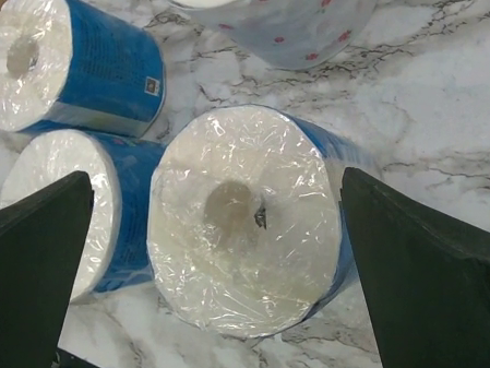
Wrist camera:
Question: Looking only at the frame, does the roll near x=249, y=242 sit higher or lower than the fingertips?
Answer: lower

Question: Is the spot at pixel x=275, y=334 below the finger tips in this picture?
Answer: yes

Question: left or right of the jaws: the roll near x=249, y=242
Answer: right

